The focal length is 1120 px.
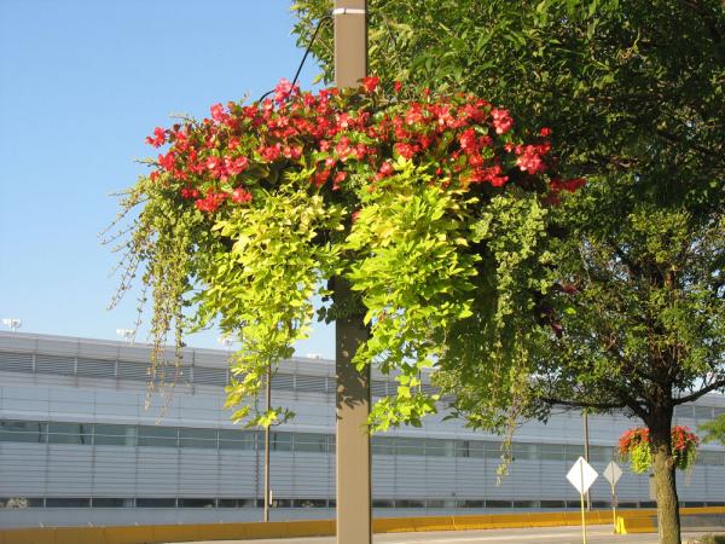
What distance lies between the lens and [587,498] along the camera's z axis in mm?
60844

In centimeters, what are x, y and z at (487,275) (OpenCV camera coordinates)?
(60, 1, 538)

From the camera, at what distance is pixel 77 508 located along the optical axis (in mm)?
48375

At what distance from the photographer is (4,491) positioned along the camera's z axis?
46.5 m

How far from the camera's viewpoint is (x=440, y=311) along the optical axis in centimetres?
528

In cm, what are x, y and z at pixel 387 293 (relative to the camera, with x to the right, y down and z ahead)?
(12, 10, 523)

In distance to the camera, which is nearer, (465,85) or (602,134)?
(465,85)

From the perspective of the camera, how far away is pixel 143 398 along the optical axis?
50031mm

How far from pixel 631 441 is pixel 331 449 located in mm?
25771

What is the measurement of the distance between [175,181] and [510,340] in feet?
6.23

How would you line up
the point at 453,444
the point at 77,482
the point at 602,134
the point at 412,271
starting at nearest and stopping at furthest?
the point at 412,271
the point at 602,134
the point at 77,482
the point at 453,444

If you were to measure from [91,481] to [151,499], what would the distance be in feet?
10.5

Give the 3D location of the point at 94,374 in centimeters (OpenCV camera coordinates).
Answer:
(-1262, 482, 5275)

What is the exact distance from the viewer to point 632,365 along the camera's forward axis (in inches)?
922

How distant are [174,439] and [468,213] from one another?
47.7 m

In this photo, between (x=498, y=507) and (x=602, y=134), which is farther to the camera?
(x=498, y=507)

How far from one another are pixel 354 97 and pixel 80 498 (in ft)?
151

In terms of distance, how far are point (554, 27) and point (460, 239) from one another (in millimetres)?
4514

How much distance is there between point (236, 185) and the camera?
556 cm

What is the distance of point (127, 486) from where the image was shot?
4994cm

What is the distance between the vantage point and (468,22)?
836cm

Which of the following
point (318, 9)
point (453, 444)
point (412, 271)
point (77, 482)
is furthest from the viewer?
point (453, 444)

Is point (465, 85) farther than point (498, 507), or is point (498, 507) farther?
point (498, 507)
